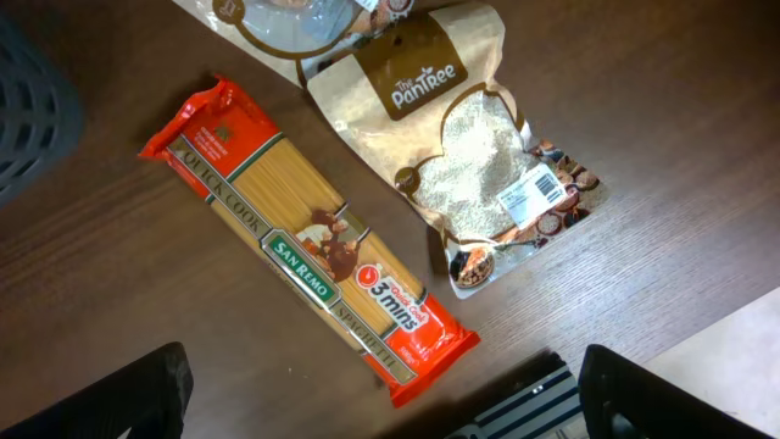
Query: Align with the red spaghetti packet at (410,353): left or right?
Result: right
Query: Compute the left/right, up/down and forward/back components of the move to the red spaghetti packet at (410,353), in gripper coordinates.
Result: right: 19 mm, down: 178 mm and forward: 193 mm
